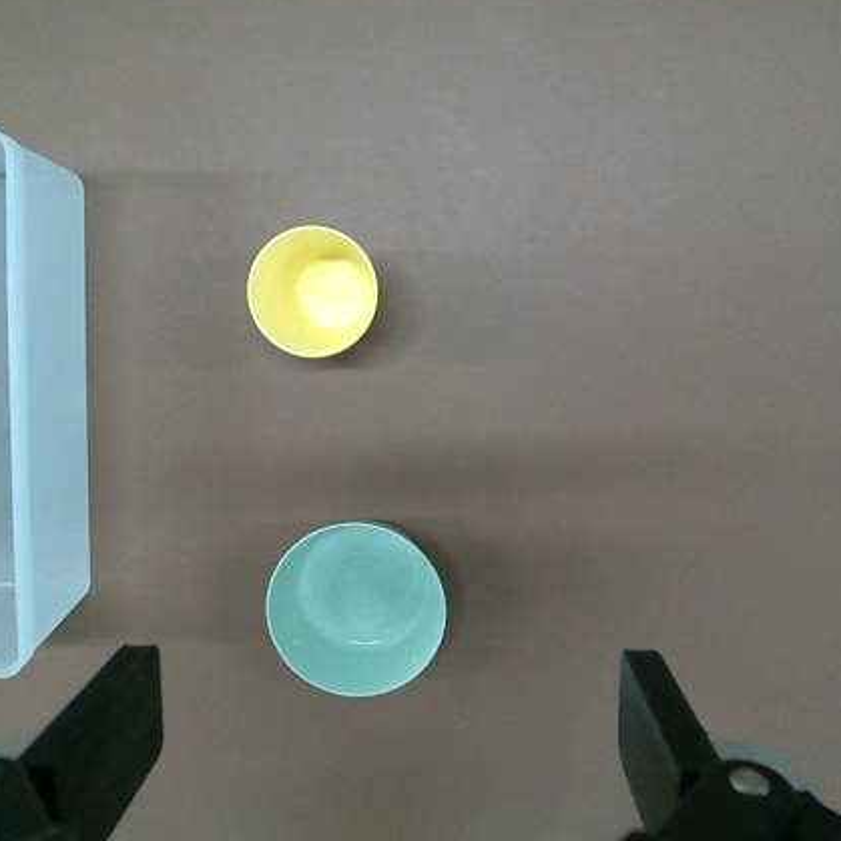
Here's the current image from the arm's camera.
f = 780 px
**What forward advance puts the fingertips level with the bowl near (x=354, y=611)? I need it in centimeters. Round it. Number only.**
39

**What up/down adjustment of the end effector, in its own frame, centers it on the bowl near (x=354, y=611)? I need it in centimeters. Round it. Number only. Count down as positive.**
15

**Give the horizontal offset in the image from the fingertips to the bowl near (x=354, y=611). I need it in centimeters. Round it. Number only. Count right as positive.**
-6

